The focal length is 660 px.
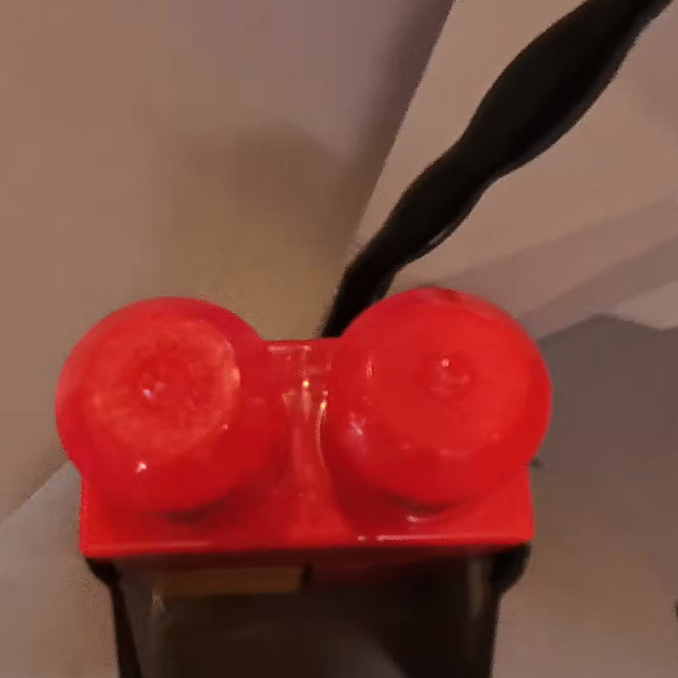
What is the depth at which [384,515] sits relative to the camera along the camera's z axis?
85 millimetres

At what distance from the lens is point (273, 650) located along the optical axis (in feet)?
0.424

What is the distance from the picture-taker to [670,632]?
0.260ft

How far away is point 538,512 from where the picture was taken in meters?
0.105

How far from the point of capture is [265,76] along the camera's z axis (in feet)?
0.661

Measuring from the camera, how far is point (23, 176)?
0.600 feet

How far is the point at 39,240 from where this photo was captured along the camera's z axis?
174mm

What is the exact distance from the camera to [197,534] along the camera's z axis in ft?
0.273
